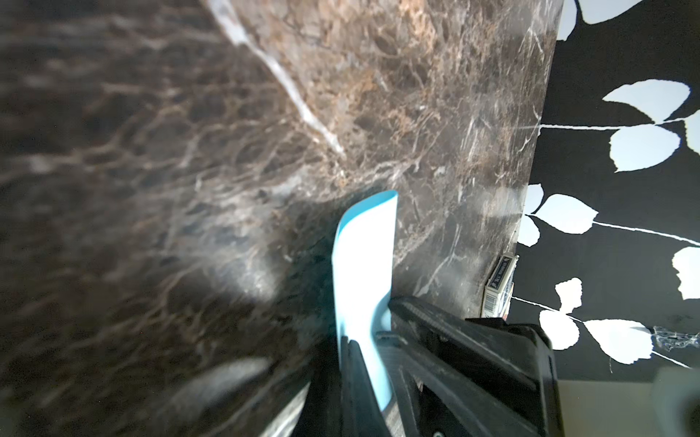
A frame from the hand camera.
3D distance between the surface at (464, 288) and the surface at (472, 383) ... 0.167 m
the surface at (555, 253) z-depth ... 0.553 m
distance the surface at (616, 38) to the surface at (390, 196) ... 0.598 m
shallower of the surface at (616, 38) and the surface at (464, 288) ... the surface at (464, 288)
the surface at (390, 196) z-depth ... 0.109 m
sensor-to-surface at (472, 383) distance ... 0.099 m
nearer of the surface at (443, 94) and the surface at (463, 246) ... the surface at (443, 94)
